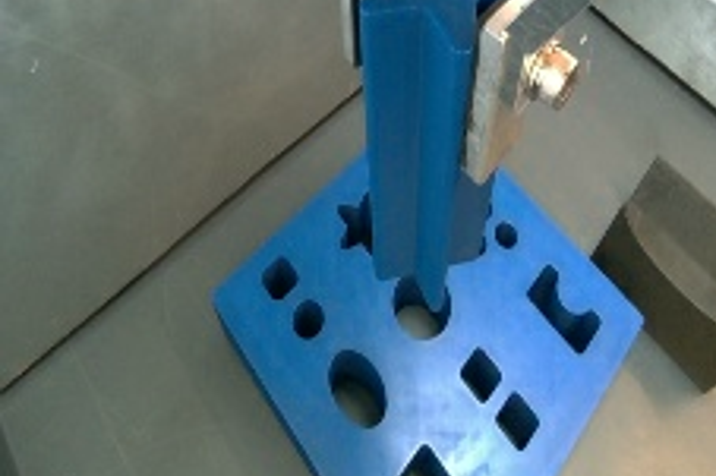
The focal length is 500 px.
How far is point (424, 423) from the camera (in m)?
0.32
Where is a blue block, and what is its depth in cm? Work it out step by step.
Location: (471, 420)
Edge pixels: (316, 471), (566, 240)
Size in the image = sqrt((566 - 316)^2 + (471 - 240)^2) = 340 px
Physical size: about 22.7 cm
Distance from the camera = focal length * physical size / size in the image = 500 * 22.7 / 340 = 33.4 cm
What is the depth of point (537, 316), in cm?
36.1
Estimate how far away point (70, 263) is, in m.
0.37
